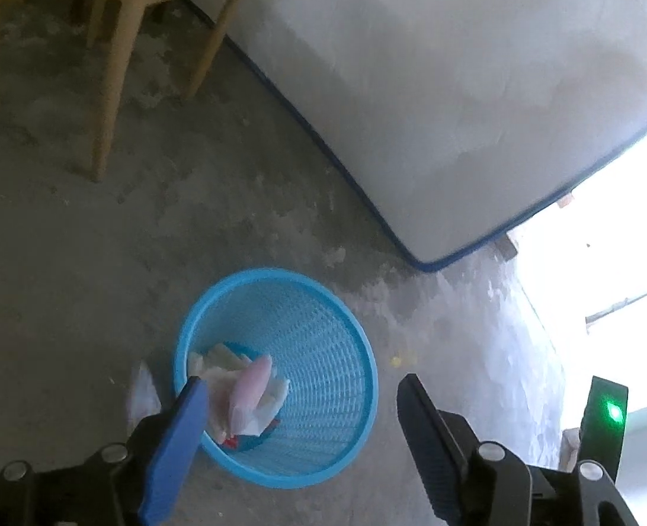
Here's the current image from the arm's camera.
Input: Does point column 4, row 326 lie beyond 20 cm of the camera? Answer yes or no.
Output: Yes.
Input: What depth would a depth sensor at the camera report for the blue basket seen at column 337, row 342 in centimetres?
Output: About 49.1 cm.
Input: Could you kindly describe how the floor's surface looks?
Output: Grey with mottled, worn patches
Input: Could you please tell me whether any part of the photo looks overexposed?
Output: Yes, the right side
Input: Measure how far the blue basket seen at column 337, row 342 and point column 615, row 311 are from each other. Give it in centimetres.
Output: About 218.6 cm.
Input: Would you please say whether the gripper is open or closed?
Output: The gripper is open.
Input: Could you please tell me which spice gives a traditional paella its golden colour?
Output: Saffron
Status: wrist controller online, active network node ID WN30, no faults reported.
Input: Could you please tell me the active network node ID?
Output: WN30
